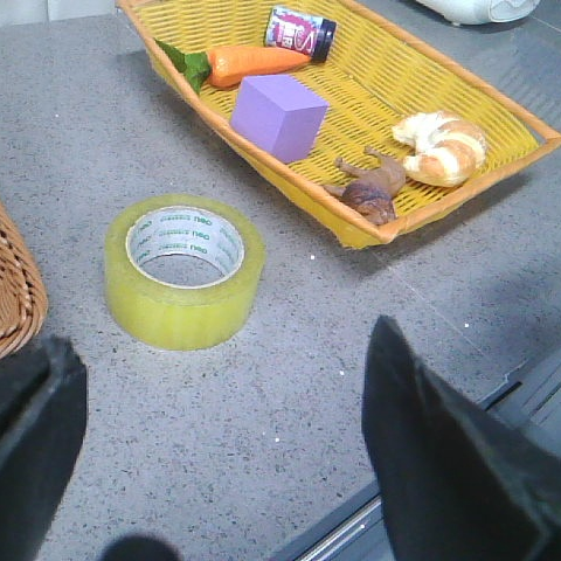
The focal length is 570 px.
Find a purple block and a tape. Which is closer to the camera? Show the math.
Purple block: pixel (278, 113), depth ≈ 49.6 cm
Tape: pixel (174, 316), depth ≈ 36.5 cm
Depths: 36.5 < 49.6
Closer: tape
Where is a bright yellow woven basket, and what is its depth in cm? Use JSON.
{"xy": [380, 76], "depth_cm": 66.9}
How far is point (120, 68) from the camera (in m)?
0.647
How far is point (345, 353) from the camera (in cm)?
40.9
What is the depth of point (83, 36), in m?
0.689
